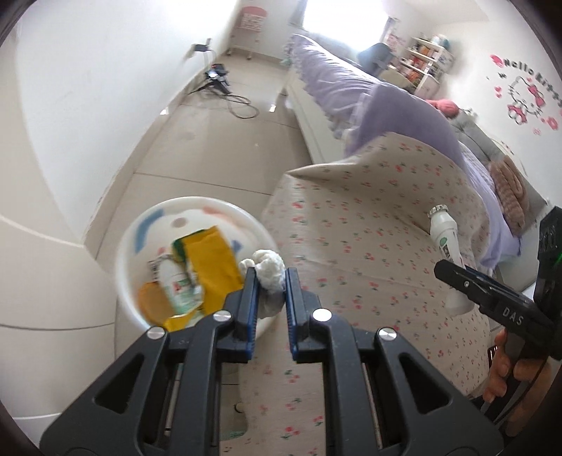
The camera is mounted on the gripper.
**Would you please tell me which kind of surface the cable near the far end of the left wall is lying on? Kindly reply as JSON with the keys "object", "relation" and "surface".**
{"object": "cable", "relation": "on", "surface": "tiled floor"}

**At what distance from the camera does the crumpled white tissue seen at (270, 272) appear in centimeters? No need to be exact.**
Somewhere near 11cm.

**Which is farther away in this picture, the purple quilt seen at (351, 88) or the point seen at (218, 81)?**
The point seen at (218, 81) is the farther one.

**Could you estimate how far the spot at pixel (307, 306) is from the camera in centimeters? No need to be exact.**
The depth is 8cm.

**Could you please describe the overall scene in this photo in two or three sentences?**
This is a bedroom with a tiled floor, a bed along the right side and white walls, seen from above a black gripper. The bed has floral bedding and a lilac cover, and there are shelves near a bright window at the back. Another black gripper, held by a hand, reaches in from the right.

